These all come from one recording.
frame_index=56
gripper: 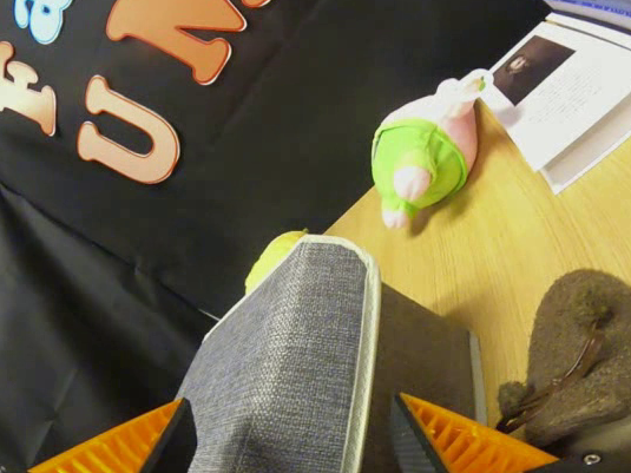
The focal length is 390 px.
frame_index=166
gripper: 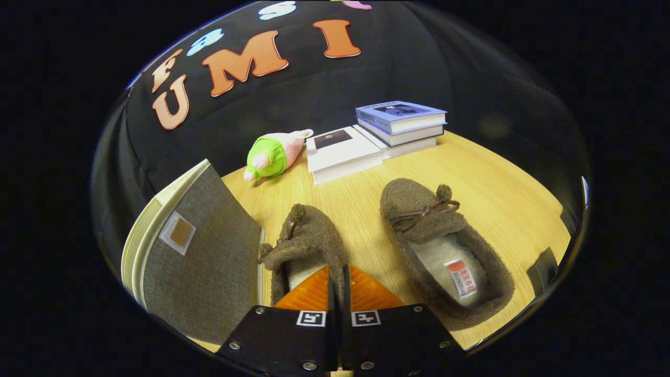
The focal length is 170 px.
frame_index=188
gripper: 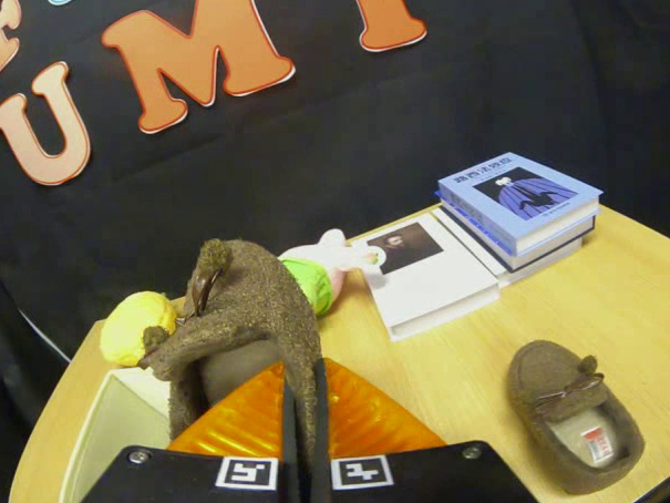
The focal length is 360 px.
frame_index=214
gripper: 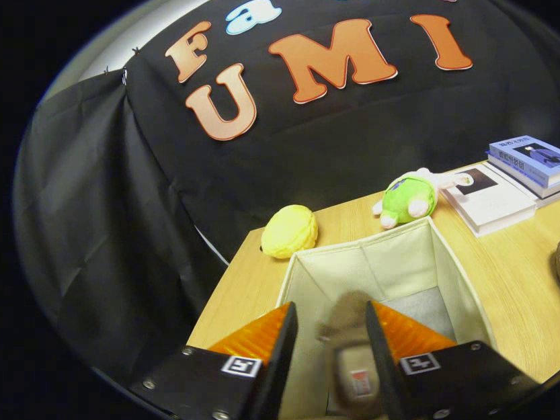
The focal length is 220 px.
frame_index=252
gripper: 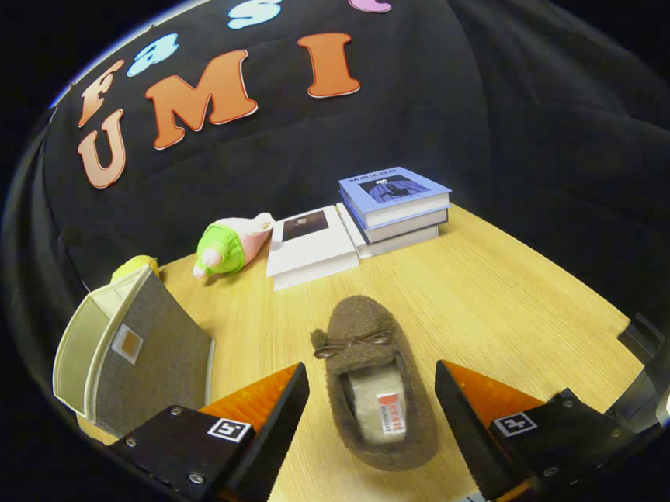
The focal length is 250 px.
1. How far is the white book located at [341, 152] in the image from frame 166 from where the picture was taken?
Around 38.6 cm.
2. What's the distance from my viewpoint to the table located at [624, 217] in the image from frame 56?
The table located at [624, 217] in the image from frame 56 sits about 20.8 cm away.
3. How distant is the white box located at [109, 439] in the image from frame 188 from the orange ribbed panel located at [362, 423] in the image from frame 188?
It's about 31.7 cm.
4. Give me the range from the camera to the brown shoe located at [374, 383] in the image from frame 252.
Close to 18.0 cm.
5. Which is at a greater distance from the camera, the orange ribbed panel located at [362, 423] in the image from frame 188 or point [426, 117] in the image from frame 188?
I think point [426, 117] in the image from frame 188.
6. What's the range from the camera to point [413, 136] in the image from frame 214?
Looks like 59.6 cm.
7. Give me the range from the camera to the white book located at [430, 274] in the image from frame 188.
I'd say 51.3 cm.
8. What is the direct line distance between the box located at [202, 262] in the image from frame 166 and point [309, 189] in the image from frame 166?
About 26.8 cm apart.
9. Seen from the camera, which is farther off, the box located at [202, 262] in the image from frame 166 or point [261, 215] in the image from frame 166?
The more distant is point [261, 215] in the image from frame 166.
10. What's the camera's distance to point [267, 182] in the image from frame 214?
Around 83.5 cm.
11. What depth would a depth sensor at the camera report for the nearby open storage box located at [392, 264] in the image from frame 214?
It's 26.7 cm away.
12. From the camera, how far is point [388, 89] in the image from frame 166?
It's 61.7 cm away.
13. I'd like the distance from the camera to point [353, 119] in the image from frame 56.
It's about 71.0 cm away.
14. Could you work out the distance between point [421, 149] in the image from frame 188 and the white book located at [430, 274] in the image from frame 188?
roughly 41.0 cm
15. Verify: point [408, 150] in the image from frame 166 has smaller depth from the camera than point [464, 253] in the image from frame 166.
no
